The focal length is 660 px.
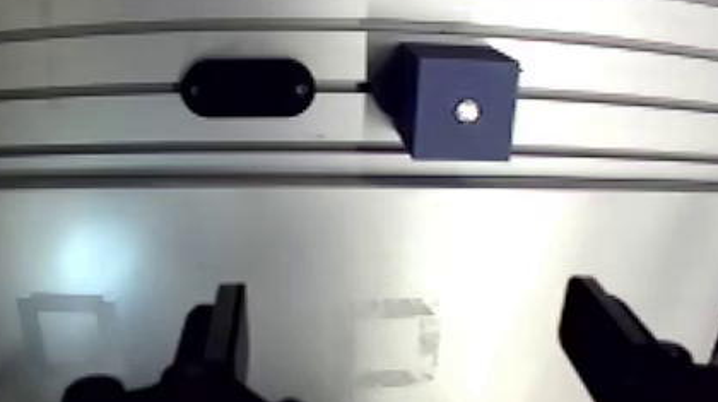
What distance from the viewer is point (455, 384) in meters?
0.632

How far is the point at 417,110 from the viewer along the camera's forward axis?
458 mm

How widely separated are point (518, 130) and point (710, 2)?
0.750 feet

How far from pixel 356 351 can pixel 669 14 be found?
421 mm

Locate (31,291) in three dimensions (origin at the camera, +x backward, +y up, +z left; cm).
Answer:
(-54.2, -8.2, 29.7)

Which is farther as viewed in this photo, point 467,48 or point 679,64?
point 679,64

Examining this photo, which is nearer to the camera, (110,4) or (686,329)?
(110,4)

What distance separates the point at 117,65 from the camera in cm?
48.8

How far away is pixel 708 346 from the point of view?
25.52 inches

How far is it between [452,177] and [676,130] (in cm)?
22.4

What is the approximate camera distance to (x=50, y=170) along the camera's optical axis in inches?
20.23

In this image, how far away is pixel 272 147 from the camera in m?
0.533

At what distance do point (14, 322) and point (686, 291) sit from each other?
67.0 centimetres

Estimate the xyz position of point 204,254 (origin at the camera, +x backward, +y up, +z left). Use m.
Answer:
(-0.547, -0.045, 0.131)

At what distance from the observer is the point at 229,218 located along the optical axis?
1.762 ft

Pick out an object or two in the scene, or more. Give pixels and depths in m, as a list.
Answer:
- unslotted strip [253,235]: 0.546 m
- dark blue block [452,100]: 0.458 m
- bench [171,260]: 0.545 m

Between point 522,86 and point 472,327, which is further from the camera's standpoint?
point 472,327

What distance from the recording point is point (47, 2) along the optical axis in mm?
461
